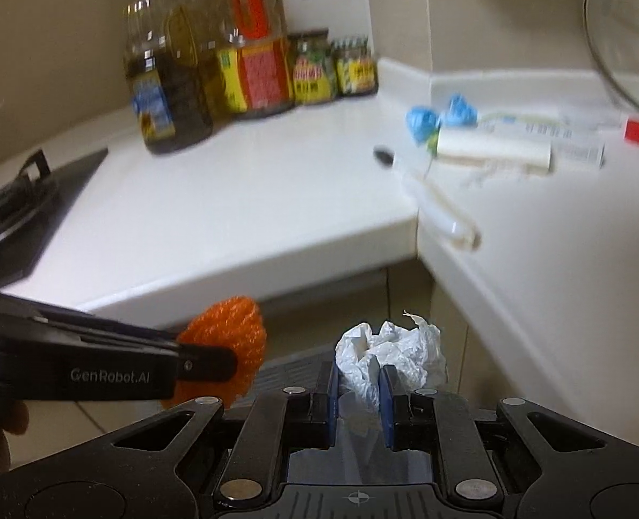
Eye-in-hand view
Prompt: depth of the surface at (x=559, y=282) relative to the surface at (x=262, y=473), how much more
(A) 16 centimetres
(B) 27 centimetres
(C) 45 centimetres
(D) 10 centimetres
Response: A

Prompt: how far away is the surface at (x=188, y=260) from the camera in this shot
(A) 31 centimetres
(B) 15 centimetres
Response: A

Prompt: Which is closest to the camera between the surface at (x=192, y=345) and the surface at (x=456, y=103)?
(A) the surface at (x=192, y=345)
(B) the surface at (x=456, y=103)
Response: A

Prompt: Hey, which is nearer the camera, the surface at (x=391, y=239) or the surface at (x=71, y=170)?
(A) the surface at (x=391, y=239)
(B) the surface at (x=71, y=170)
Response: A

